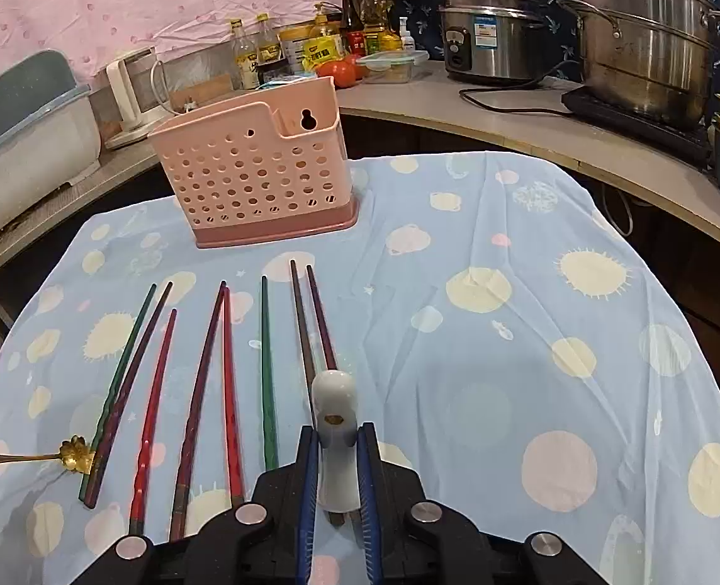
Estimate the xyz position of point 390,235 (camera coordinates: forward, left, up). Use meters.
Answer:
(0.372, -0.029, 0.055)

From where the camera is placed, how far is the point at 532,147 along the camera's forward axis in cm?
48.0

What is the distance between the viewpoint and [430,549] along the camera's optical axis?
6.4cm

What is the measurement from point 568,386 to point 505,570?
19.3cm

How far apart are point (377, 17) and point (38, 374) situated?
1.141 m

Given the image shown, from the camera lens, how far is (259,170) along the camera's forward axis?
354 millimetres

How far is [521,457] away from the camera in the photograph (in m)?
0.191

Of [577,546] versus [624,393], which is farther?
[624,393]

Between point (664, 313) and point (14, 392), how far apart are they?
61.2cm

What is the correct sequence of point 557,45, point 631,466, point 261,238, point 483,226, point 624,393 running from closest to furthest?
point 631,466
point 624,393
point 483,226
point 261,238
point 557,45

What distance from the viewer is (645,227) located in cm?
48.2

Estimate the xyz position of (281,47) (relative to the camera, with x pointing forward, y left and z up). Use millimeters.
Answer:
(974, 217, 732)

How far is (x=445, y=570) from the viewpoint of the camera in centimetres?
5.3

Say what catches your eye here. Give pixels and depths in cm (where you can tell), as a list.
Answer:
- white ceramic spoon (335, 423)
- steel steamer pot (644, 26)
- rice cooker (493, 33): 68.2 cm
- small gold flower-shaped spoon (64, 455): 20.7 cm

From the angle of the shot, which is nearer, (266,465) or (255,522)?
(255,522)

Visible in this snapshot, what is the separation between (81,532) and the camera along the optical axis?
173mm

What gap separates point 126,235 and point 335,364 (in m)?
0.398

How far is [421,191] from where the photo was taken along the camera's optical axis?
428 mm
